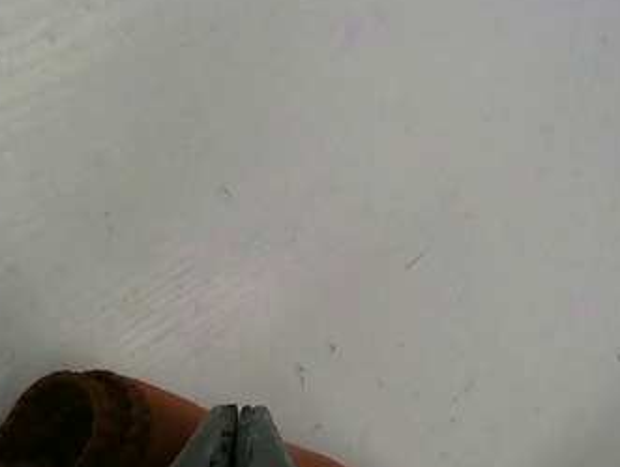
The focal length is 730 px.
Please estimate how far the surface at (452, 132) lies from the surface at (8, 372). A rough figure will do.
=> About 7 in.
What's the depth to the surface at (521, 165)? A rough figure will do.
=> About 12 in.
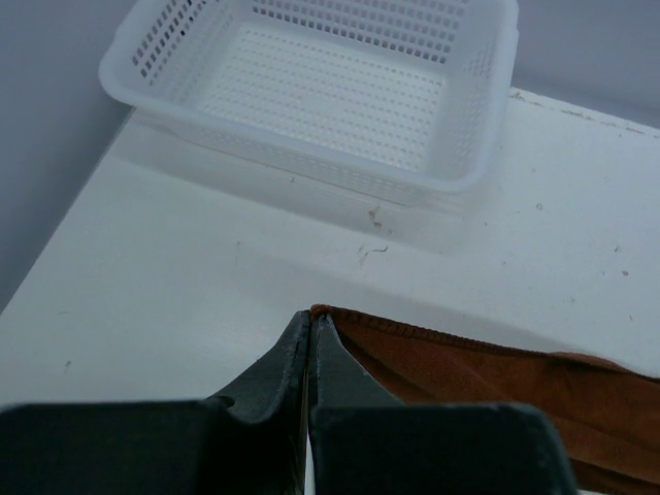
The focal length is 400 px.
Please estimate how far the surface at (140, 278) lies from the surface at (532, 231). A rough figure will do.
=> About 16 in.
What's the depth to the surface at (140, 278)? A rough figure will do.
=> About 15 in.
